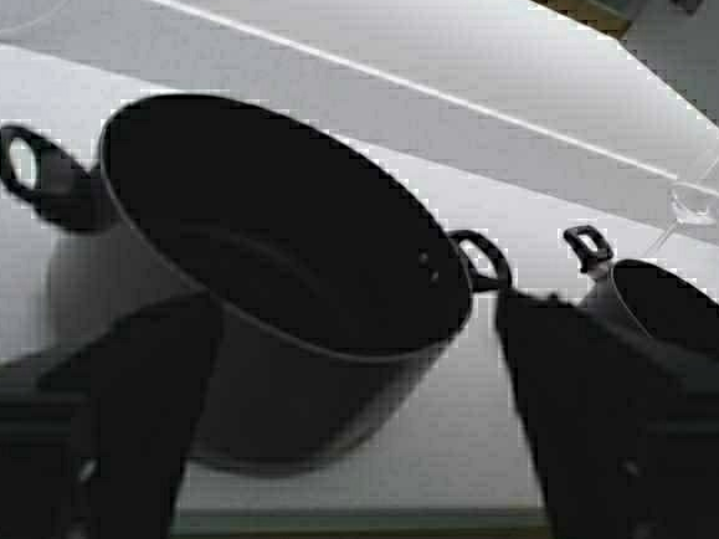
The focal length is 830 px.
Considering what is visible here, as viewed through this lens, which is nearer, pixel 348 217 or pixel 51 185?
pixel 51 185

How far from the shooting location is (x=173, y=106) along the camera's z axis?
24.02 inches

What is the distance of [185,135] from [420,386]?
0.901 feet

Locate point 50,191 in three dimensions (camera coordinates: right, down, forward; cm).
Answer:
(-18.1, -4.6, 48.7)

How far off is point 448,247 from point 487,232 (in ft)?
1.076

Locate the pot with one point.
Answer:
(283, 283)

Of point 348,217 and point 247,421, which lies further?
point 348,217

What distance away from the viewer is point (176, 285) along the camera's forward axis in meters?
0.465

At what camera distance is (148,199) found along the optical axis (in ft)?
2.095

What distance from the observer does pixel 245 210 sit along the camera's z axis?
0.696m

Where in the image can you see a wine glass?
[698, 204]

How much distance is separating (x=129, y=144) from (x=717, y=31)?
0.454 metres

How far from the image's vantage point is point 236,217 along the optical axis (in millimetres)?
697

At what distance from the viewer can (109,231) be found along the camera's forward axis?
484 millimetres

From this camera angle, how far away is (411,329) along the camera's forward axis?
2.199 ft

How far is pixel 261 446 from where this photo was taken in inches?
20.06

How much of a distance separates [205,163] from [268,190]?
0.060 meters

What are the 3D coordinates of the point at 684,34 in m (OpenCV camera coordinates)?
(0.260, -0.188, 0.659)
